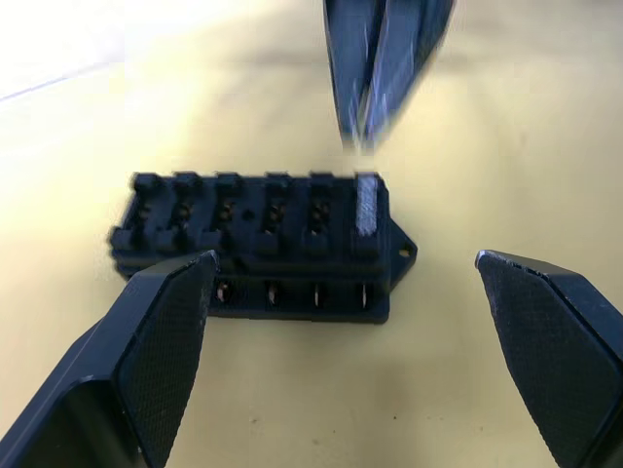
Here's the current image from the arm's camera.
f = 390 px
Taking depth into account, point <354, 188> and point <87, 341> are 3 inches apart.
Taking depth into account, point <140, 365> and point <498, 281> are 3 inches apart.
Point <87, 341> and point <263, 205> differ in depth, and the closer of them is point <87, 341>.
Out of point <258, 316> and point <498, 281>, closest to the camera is point <498, 281>.
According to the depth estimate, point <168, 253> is 5 inches from the camera.
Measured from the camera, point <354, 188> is 5 inches away.
